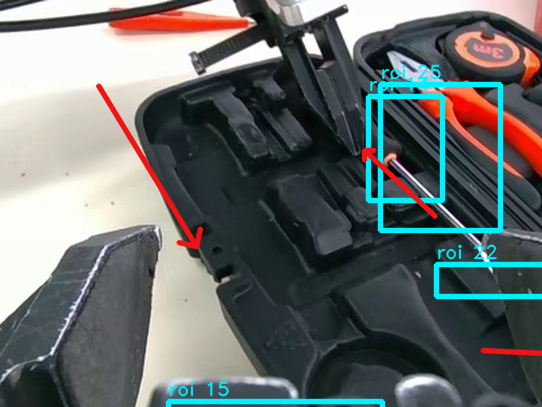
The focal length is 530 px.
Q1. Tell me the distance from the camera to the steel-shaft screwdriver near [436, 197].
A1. 272 millimeters, roughly.

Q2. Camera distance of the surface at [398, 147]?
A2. That's 291 millimeters.

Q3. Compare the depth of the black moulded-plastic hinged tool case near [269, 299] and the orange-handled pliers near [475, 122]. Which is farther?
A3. The orange-handled pliers, it's more distant.

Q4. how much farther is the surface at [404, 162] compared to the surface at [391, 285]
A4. 60 millimeters more distance.

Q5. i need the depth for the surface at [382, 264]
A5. Close to 254 millimeters.

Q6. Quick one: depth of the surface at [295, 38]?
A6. Roughly 268 millimeters from the viewpoint.

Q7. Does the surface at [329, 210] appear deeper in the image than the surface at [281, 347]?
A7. Yes

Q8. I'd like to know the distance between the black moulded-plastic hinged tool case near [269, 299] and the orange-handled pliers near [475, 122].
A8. ~179 millimeters

